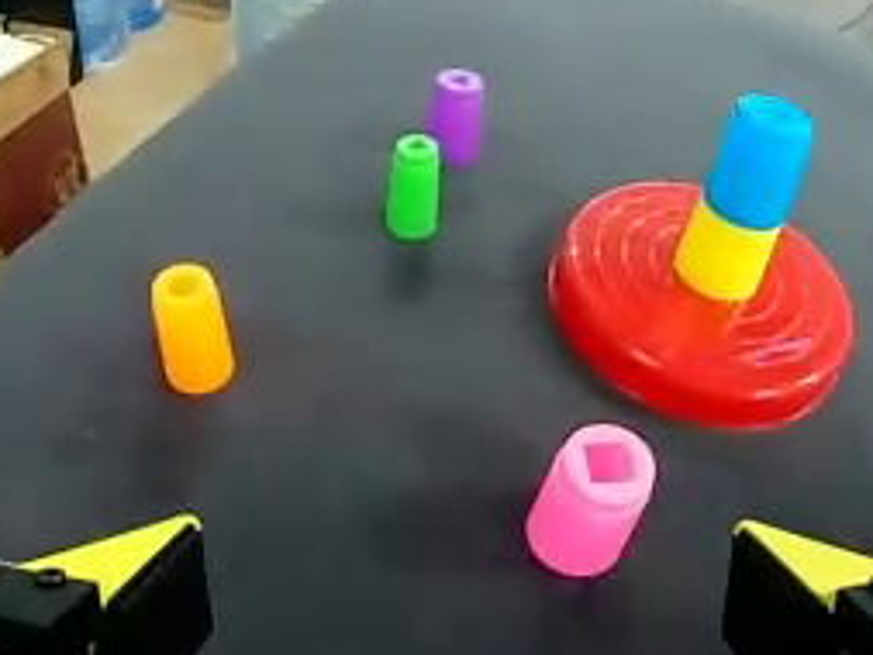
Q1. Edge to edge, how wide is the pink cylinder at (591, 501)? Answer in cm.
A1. 3.7cm

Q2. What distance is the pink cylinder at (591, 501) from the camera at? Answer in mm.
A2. 240mm

